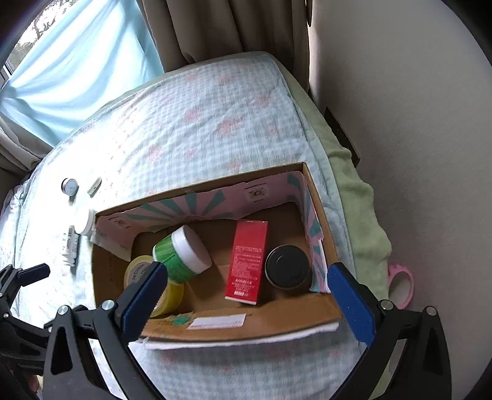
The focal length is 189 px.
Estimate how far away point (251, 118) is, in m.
0.354
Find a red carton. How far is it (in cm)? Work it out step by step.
Position in the image: (247, 262)
Endpoints: (230, 257), (263, 263)
Size in the image = sqrt((263 - 230)^2 + (263 - 257)^2) = 34 px
Physical size ≈ 4.1 cm
Depth = focal length * physical size / size in the image = 189 * 4.1 / 34 = 22.8 cm
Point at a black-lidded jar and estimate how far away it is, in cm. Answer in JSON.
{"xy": [287, 266], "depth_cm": 20.9}
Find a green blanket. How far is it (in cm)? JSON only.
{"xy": [360, 200], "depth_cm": 27.8}
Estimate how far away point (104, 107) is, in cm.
52.5
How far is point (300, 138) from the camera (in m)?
0.317
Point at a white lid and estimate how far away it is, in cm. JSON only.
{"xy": [181, 254], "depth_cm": 21.7}
